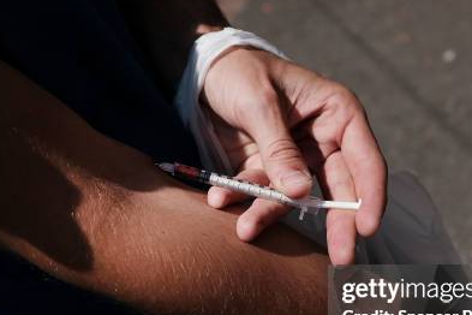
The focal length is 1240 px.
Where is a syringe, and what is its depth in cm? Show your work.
Location: (256, 189)
Edge pixels: (157, 165), (357, 208)
Apparent size = sqrt((357 - 157)^2 + (208 - 165)^2) = 205 px
Actual size: about 13.0 cm
Depth = focal length * actual size / apparent size = 1240 * 13.0 / 205 = 78.6 cm
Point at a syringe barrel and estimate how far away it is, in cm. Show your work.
Location: (249, 188)
Edge pixels: (209, 177), (291, 200)
Apparent size = sqrt((291 - 209)^2 + (200 - 177)^2) = 85 px
Actual size: about 5.3 cm
Depth = focal length * actual size / apparent size = 1240 * 5.3 / 85 = 77.3 cm
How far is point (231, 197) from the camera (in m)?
0.759
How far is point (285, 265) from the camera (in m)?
0.739
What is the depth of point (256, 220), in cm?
73.4
